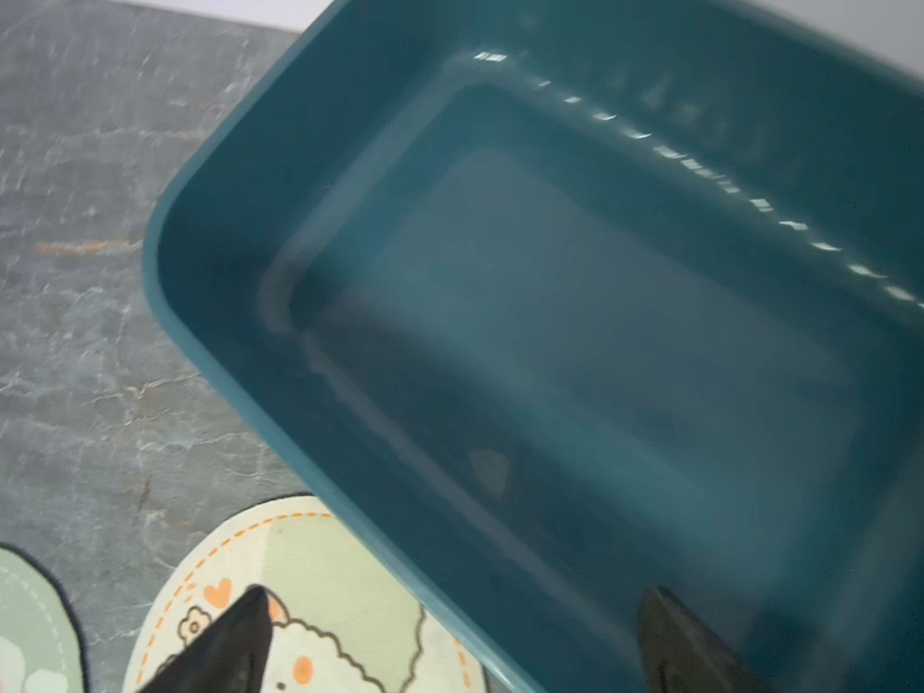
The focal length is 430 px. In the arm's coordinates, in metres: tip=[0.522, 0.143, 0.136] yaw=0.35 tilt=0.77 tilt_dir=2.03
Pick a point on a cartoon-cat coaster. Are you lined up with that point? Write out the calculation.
Cartoon-cat coaster: at (374, 692)
Going straight down, the gripper lands at: (464, 593)
Gap right in the image ≈ -0.048 m
Gap up in the image ≈ -0.051 m
Image right, in the arm's axes = (cos(yaw), sin(yaw)) = (cos(0.35), sin(0.35)) = (0.939, 0.343)
Image up, in the arm's axes = (-sin(yaw), cos(yaw)) = (-0.343, 0.939)
Move = gap right * image right + gap up * image up = -0.048 * (0.939, 0.343) + (-0.051) * (-0.343, 0.939) = (-0.028, -0.064) m
Target = tip + move = (0.522, 0.143) + (-0.028, -0.064) = (0.494, 0.079) m
Distance to move = sqrt((-0.028)^2 + (-0.064)^2) = 0.070 m
Lined up (within 0.02 m)? 0.070 >= 0.02, so no
